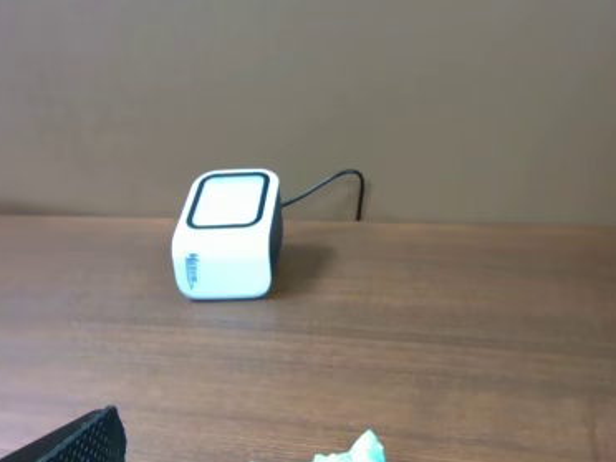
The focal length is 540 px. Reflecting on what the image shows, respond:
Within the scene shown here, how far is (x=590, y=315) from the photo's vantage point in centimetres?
41.5

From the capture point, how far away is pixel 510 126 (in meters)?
0.550

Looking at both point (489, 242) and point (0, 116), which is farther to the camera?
point (0, 116)

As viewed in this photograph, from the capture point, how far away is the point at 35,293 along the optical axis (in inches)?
22.15

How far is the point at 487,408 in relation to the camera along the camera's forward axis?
0.339 m

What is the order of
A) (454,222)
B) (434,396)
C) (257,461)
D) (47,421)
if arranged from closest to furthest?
(257,461) → (434,396) → (47,421) → (454,222)

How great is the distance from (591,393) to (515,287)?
0.145m

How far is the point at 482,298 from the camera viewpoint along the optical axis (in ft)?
1.505

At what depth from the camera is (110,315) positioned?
20.01 inches

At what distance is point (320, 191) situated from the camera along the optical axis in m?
0.647

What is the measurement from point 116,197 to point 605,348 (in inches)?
23.69

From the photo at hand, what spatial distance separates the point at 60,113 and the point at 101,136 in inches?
2.19

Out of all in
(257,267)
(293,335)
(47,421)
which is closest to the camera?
(47,421)

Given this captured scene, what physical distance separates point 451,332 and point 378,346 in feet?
0.198

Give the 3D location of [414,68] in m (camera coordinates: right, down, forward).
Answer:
(0.113, -0.170, 0.555)

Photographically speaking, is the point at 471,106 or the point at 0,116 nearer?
the point at 471,106

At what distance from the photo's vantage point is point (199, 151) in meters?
0.670

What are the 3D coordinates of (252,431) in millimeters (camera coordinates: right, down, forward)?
(-35, 129, 351)

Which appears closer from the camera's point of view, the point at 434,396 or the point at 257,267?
the point at 434,396

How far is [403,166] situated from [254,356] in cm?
29.0

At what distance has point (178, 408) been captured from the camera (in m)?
0.381

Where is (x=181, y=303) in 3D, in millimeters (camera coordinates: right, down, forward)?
(-114, 67, 512)

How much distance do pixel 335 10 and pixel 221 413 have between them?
403 millimetres
